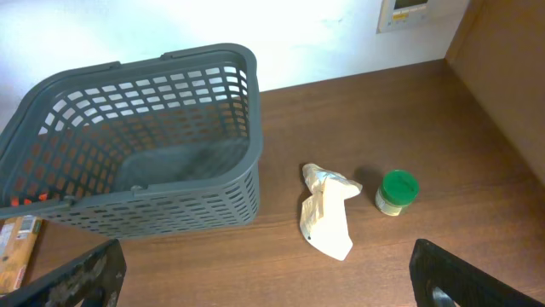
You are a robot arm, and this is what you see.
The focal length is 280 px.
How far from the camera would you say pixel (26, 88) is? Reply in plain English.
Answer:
I'd say 28.6 inches.
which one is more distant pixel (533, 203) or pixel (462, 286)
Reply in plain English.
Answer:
pixel (533, 203)
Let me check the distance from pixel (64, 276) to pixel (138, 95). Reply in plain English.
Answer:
They're about 22.7 inches apart.
